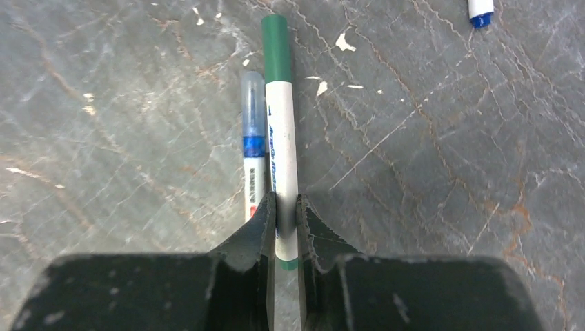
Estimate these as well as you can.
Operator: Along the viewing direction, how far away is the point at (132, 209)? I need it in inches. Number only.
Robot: 6.8
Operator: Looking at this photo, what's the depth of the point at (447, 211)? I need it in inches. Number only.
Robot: 6.5
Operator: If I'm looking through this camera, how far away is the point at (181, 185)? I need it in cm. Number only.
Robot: 16.9
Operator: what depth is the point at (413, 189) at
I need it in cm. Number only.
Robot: 16.4
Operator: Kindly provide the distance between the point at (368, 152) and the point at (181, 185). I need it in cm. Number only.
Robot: 10.6
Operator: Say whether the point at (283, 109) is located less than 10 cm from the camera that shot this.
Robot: nope
